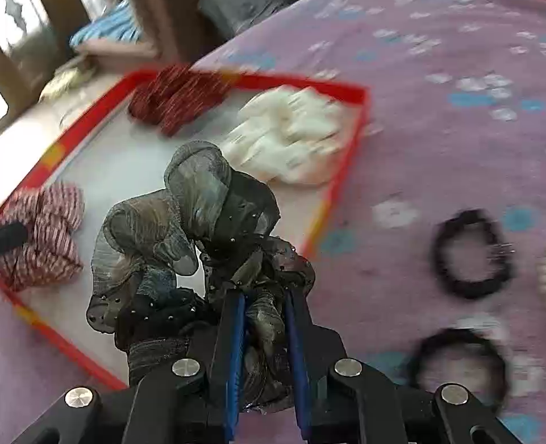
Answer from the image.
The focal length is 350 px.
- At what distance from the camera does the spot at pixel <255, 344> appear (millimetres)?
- Around 107 mm.
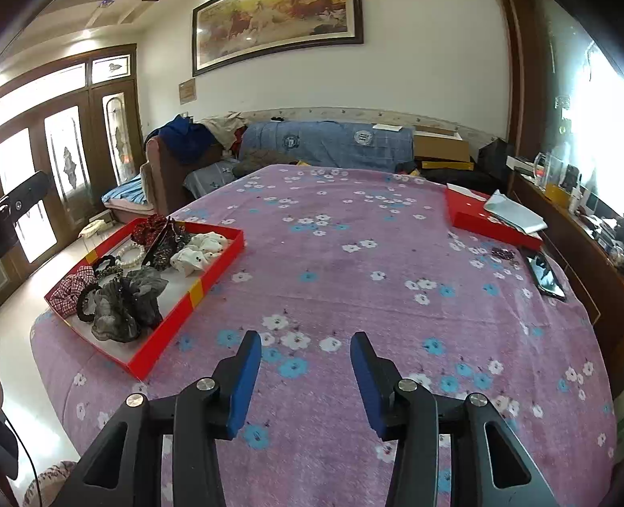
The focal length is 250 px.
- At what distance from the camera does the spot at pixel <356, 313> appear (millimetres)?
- Around 270 mm.
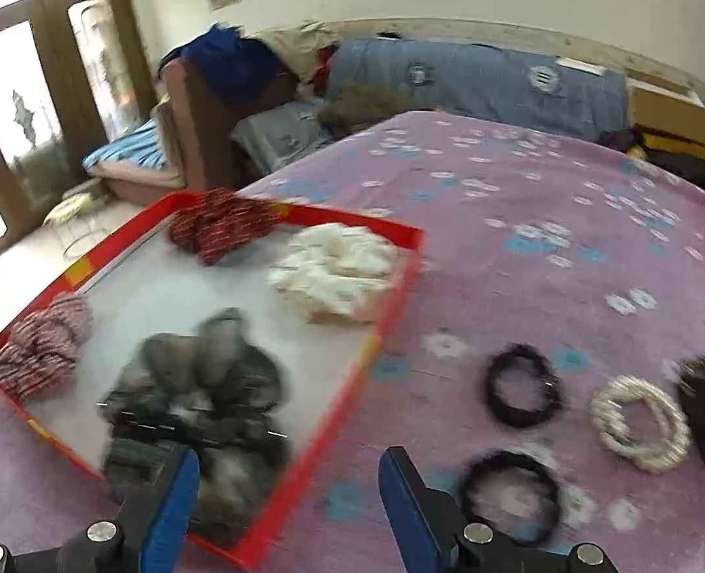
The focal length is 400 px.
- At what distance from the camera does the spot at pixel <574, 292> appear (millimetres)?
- Around 285 mm.
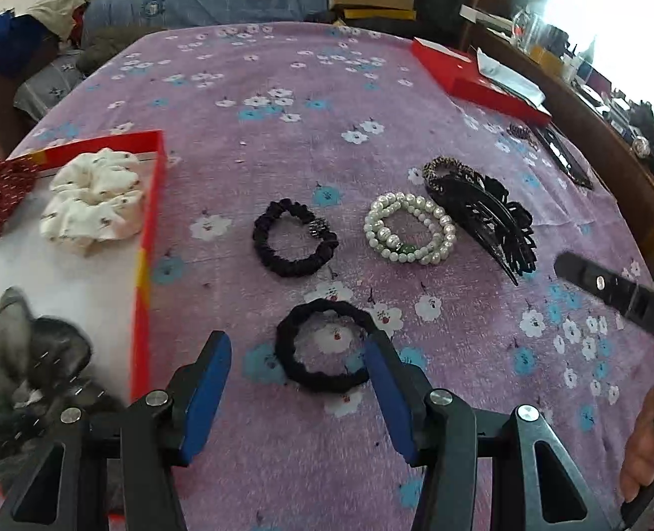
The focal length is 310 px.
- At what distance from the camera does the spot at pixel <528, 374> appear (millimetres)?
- Around 173 mm.
